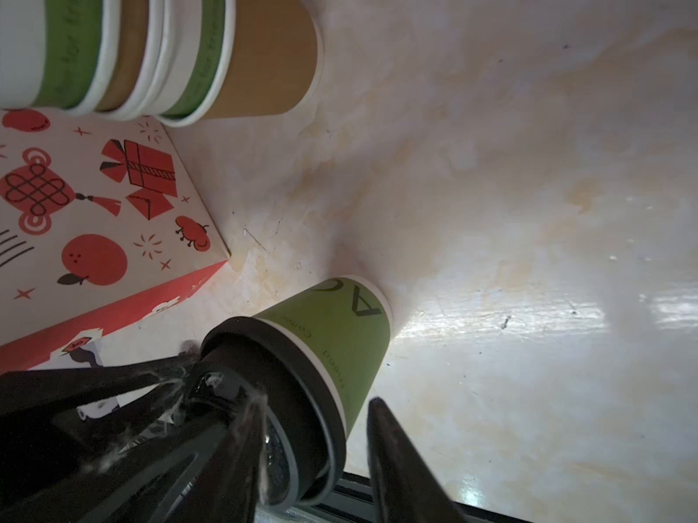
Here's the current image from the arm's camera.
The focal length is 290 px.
> Depth to the spot at pixel <470, 482>, please. Use mm.
Approximately 230 millimetres.
> Along the viewing direction, how far away is the spot at pixel <80, 84>, in mm?
The spot at pixel <80, 84> sits about 83 millimetres away.
> Tell me if the spot at pixel <327, 266> is nearer to the camera than 100 millimetres.
no
> What's the as-the-crow-flies distance from the spot at pixel <80, 84> to the spot at pixel <614, 56>, in mm?
Best guess: 206 millimetres.
> What distance separates the spot at pixel <614, 56> from the camera, in mm?
Looks like 134 millimetres.
> Which one is more distant from the lens: the spot at pixel <390, 265> or the spot at pixel <387, 399>?
The spot at pixel <387, 399>, I'd say.
> Estimate how far the spot at pixel <390, 265> lies from the spot at pixel <387, 399> in the physical scene. Use mm.
My estimate is 107 millimetres.
> Distance of the spot at pixel <470, 482> relative to the spot at pixel <327, 266>, in mm?
I'd say 178 millimetres.
